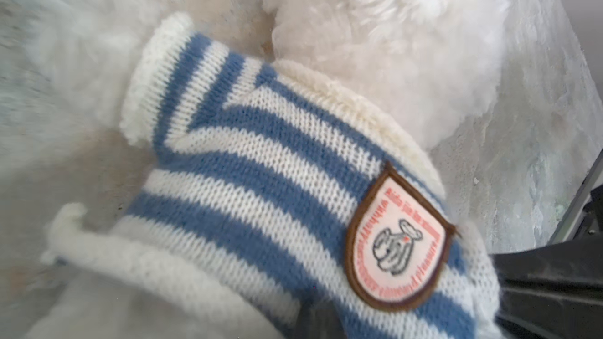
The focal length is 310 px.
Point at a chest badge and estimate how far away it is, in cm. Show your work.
Location: (400, 234)
Edges: (362, 299), (427, 200)
Span in the image = √((427 − 362)² + (299 − 200)²) = 118 px
True span ≈ 3.6 cm
Depth = focal length × true span / span in the image = 310 × 3.6 / 118 = 9.5 cm
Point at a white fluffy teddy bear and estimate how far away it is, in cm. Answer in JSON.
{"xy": [287, 179], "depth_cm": 9.5}
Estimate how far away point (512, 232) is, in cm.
29.2
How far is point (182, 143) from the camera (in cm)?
10.5
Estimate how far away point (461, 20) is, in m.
0.135
